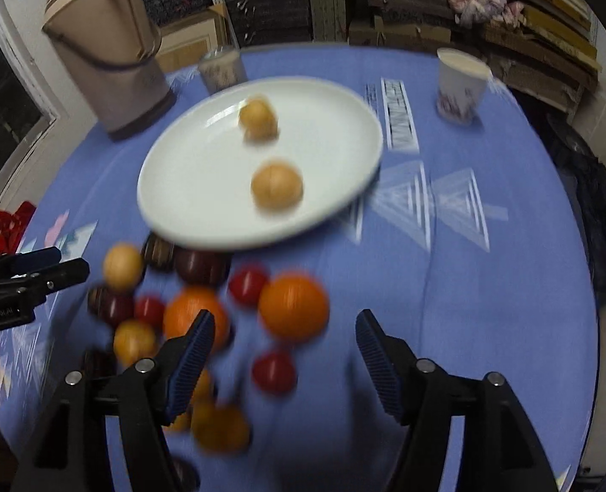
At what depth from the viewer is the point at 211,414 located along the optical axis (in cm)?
12.8

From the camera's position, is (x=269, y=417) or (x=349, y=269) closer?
(x=269, y=417)

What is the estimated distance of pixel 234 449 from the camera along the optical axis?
0.121 m

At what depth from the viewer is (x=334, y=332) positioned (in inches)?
6.92

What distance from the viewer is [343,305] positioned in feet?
0.606

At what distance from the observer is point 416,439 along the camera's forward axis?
46 mm

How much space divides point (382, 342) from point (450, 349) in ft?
0.358

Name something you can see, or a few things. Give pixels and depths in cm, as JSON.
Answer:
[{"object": "white plate", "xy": [187, 208], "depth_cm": 23.8}]

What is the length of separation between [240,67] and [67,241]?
0.359 meters

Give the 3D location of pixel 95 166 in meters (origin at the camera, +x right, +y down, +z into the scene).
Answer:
(-0.370, -0.148, 0.343)

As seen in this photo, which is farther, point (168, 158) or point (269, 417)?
point (168, 158)

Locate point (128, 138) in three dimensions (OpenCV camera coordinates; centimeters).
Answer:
(-31.2, -19.9, 36.4)

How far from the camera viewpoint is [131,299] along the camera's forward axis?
182mm

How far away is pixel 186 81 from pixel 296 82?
30.3 cm

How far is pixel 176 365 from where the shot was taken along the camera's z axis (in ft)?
0.240

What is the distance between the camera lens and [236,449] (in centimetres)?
12.2

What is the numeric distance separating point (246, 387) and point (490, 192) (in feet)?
0.940

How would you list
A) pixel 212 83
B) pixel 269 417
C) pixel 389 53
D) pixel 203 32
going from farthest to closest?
1. pixel 203 32
2. pixel 389 53
3. pixel 212 83
4. pixel 269 417
